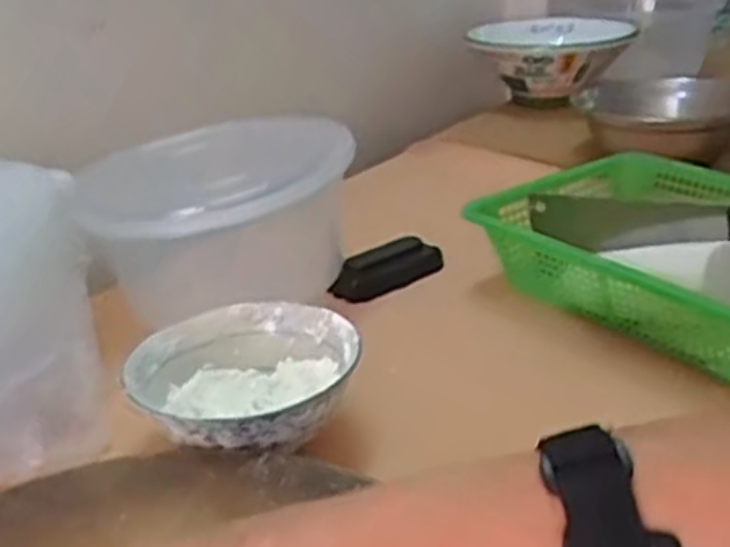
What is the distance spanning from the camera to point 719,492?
272 mm

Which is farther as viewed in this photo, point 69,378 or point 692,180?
point 692,180

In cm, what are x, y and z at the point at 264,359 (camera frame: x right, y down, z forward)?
(-7.0, 6.0, 64.0)

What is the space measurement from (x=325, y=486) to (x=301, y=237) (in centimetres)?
31.9

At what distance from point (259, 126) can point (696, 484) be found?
540 millimetres

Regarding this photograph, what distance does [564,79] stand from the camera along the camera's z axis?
1232 millimetres

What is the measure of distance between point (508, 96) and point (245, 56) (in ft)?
1.981

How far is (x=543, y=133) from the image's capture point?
43.28 inches

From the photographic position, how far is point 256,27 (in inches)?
64.13

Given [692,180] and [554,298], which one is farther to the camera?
[692,180]

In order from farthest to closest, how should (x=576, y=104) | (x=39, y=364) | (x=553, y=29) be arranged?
(x=553, y=29) → (x=576, y=104) → (x=39, y=364)

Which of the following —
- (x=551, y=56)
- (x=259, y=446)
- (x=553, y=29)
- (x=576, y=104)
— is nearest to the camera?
(x=259, y=446)

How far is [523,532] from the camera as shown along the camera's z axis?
0.906 feet

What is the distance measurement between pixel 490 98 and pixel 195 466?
0.943m

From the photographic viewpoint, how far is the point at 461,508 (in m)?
0.279

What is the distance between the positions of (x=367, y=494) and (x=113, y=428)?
36.5 cm

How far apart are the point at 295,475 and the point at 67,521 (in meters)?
0.119

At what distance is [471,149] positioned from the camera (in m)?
1.086

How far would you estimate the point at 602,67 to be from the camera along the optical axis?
3.925ft

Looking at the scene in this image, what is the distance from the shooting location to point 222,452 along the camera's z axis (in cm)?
52.6

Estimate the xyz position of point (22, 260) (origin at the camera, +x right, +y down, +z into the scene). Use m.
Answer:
(-0.221, -0.008, 0.592)

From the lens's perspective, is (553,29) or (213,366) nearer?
(213,366)

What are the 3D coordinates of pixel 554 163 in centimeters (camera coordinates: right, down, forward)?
(23.1, -13.4, 110.1)
